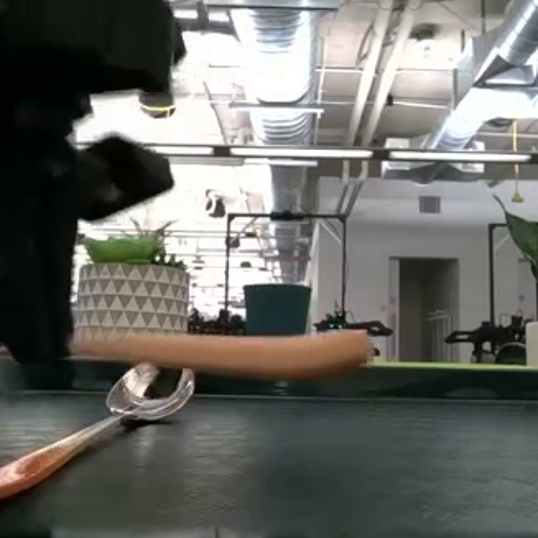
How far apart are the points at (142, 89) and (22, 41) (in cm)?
4.8
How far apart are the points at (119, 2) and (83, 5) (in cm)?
1.2
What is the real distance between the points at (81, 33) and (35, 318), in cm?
9.7
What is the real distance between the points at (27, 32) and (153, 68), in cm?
4.1
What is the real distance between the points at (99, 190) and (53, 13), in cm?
7.5
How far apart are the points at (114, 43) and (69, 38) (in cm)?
1.3
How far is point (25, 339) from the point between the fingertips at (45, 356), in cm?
1.0
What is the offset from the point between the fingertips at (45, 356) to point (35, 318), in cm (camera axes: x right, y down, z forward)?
0.0, -1.5, -0.9
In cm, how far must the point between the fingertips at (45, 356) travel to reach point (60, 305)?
2.0
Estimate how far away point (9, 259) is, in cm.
18.8
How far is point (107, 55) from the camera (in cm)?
18.1
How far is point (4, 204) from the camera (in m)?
0.186
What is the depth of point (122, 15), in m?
0.173
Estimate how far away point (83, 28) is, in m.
0.166
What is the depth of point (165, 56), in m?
0.198
